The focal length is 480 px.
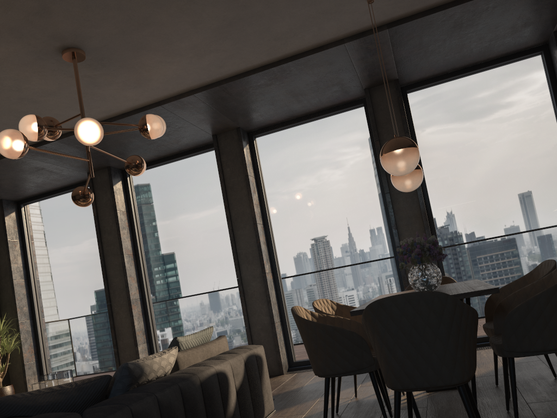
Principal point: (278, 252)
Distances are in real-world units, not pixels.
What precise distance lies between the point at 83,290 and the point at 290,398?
3952 millimetres

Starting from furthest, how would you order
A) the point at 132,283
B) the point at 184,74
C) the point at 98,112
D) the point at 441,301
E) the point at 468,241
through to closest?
the point at 132,283, the point at 468,241, the point at 98,112, the point at 184,74, the point at 441,301

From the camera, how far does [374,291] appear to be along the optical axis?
558 centimetres

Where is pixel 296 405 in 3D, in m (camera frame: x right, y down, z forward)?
(0.15, 1.26, 3.98)

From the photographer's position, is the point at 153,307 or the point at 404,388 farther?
the point at 153,307

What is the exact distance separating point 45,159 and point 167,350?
4.00 meters

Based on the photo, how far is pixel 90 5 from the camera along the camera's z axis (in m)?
3.22

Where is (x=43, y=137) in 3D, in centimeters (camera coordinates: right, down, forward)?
(-172, -84, 351)

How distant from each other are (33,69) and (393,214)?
144 inches

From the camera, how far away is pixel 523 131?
5.12m

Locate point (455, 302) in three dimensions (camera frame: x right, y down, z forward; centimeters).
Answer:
(78, 22, 211)

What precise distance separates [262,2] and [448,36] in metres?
1.96

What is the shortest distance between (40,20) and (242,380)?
2.80m

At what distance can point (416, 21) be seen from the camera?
4.11m

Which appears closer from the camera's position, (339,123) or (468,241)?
(468,241)

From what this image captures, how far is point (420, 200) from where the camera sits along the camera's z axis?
5147mm

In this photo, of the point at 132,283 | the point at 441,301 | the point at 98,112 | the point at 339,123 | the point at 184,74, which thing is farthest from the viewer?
the point at 132,283

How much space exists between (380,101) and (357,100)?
1.27 ft

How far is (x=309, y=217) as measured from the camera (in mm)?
5843

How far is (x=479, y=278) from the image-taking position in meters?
5.22

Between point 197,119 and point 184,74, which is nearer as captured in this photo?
point 184,74

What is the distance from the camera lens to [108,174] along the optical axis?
643 cm

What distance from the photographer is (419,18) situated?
13.4 feet
